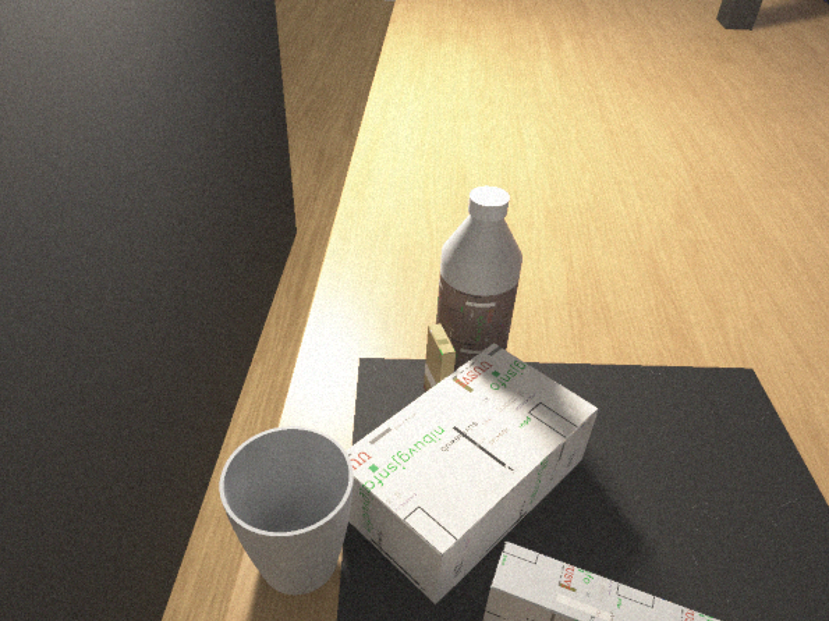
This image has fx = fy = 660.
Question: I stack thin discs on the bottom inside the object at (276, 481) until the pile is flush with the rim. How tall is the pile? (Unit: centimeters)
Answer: 9.0 cm

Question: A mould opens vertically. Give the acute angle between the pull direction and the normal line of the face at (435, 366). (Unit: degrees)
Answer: 89°

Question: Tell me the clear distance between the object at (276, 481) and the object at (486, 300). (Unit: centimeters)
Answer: 16.9 cm

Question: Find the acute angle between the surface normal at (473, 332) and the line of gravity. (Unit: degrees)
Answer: 90°

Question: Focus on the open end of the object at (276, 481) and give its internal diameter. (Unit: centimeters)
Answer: 7.5 cm

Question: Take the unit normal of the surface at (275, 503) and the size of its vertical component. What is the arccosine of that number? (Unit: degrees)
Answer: 80°

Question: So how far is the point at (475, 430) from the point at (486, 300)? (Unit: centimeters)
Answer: 11.1 cm

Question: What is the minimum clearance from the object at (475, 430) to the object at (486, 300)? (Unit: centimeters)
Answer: 1.1 cm

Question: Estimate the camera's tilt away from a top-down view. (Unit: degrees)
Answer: 50°

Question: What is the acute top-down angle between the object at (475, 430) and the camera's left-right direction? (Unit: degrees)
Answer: 46°

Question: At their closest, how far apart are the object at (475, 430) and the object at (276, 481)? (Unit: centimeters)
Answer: 0.7 cm

